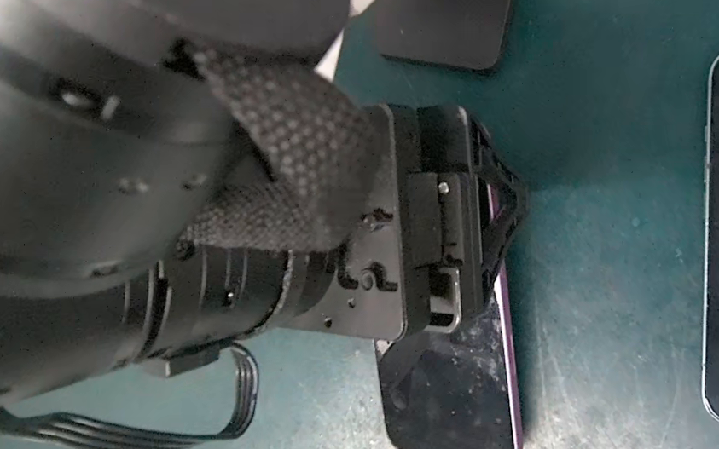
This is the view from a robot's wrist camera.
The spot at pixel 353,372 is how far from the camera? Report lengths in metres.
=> Estimated at 0.303 m.
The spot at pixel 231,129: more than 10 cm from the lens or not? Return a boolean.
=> false
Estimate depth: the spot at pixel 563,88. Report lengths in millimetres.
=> It's 256 mm away.
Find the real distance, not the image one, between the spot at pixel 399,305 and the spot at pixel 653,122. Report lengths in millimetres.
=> Close to 151 mm.
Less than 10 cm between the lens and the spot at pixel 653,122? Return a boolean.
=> false
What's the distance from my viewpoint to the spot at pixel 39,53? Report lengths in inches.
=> Its depth is about 2.6 in.
